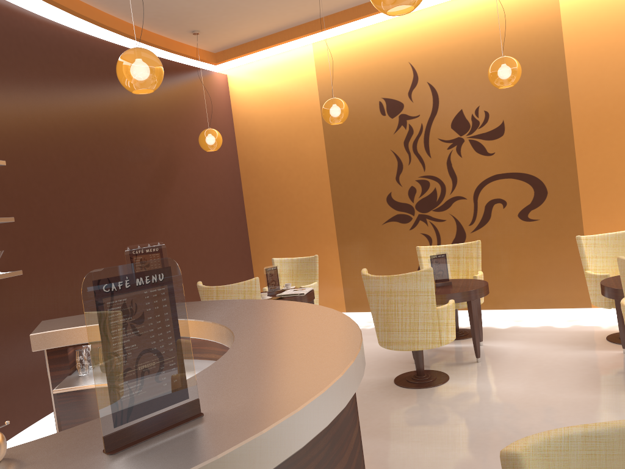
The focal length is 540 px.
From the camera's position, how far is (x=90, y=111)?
5.80 meters

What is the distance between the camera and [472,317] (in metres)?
4.96

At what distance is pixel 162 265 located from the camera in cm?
135

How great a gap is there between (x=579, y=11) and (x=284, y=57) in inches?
149

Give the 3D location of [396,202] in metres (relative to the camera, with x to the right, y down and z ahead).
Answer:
(1.10, -0.42, 7.11)

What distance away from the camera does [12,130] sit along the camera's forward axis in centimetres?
474

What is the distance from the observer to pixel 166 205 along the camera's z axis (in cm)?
685

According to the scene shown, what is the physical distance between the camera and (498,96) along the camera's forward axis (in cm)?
634

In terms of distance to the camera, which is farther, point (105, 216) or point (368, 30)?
point (368, 30)

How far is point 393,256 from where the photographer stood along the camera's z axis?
23.6 ft

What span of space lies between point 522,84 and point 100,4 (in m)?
4.71

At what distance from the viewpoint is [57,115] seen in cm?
534

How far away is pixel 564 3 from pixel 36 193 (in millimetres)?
5772

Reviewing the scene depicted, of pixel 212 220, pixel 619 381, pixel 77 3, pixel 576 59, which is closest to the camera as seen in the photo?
pixel 619 381

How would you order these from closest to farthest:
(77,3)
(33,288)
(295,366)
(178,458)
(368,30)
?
(178,458), (295,366), (33,288), (77,3), (368,30)

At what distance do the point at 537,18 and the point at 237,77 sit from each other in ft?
13.8

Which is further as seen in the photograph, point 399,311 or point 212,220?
point 212,220

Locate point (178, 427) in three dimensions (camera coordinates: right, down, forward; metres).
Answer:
(-0.33, 0.47, 1.33)

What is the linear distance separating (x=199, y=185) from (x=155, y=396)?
250 inches

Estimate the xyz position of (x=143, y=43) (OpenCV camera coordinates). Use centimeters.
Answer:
(-205, -232, 656)

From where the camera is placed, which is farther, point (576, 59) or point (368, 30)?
point (368, 30)

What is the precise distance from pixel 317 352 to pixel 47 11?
5.12 meters

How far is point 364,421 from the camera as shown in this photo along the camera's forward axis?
13.1 ft
